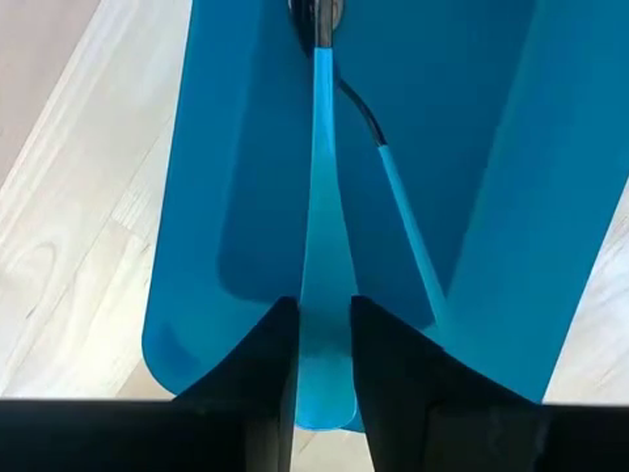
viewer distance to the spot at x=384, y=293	7.7 inches
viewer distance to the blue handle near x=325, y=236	4.2 inches
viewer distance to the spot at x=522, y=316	5.9 inches
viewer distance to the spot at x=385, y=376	3.0 inches
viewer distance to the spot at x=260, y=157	7.0 inches
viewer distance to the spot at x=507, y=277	6.4 inches
